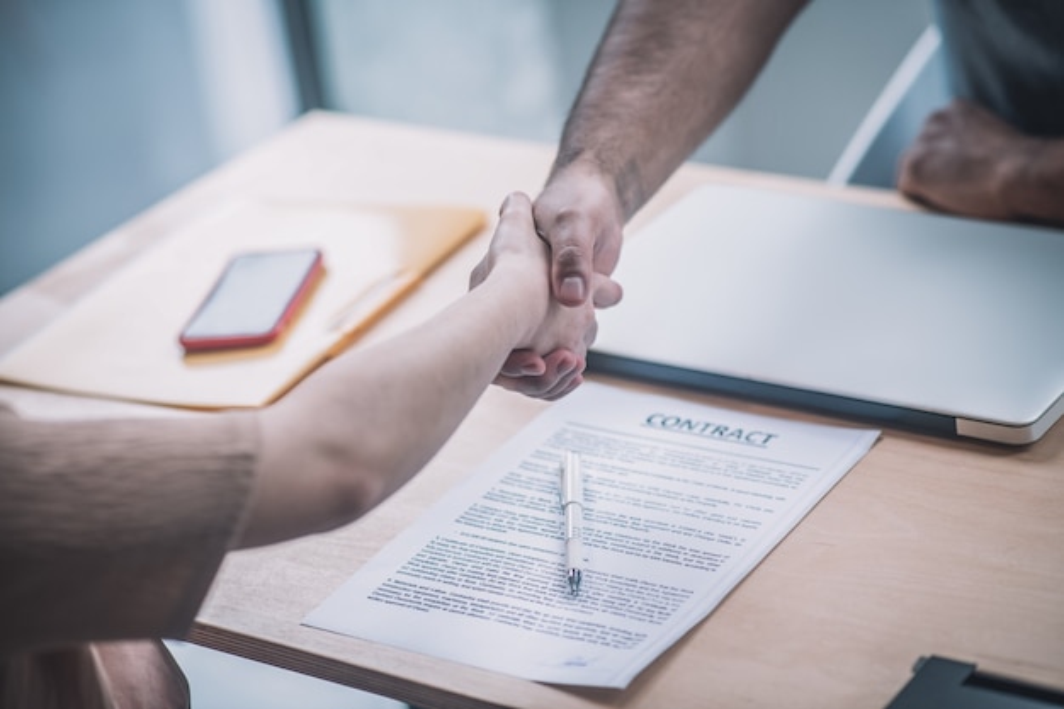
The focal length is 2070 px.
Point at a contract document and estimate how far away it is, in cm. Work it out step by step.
Pixel: (631, 533)
Edges: (310, 624), (871, 431)
Span in the image = √((871 − 310)² + (624 − 431)²) = 593 px
Real span ≈ 35.1 cm
Distance from the camera = focal length × real span ÷ span in the image = 2070 × 35.1 ÷ 593 = 122.5 cm
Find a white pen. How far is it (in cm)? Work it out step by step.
Pixel: (573, 517)
Edges: (570, 451), (575, 594)
Span in the image = √((575 − 570)² + (594 − 451)²) = 143 px
Real span ≈ 8.6 cm
Distance from the camera = focal length × real span ÷ span in the image = 2070 × 8.6 ÷ 143 = 124.5 cm
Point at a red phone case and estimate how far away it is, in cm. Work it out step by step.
Pixel: (252, 335)
Edges: (184, 347), (323, 272)
Span in the image = √((323 − 184)² + (347 − 272)²) = 158 px
Real span ≈ 11.3 cm
Distance from the camera = focal length × real span ÷ span in the image = 2070 × 11.3 ÷ 158 = 148.0 cm
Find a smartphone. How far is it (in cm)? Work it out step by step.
Pixel: (254, 300)
Edges: (184, 347), (320, 252)
Span in the image = √((320 − 184)² + (347 − 252)²) = 166 px
Real span ≈ 12.2 cm
Distance from the camera = focal length × real span ÷ span in the image = 2070 × 12.2 ÷ 166 = 152.1 cm
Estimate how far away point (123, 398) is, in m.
1.43
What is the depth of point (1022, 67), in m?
1.72
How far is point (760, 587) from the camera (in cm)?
117.5
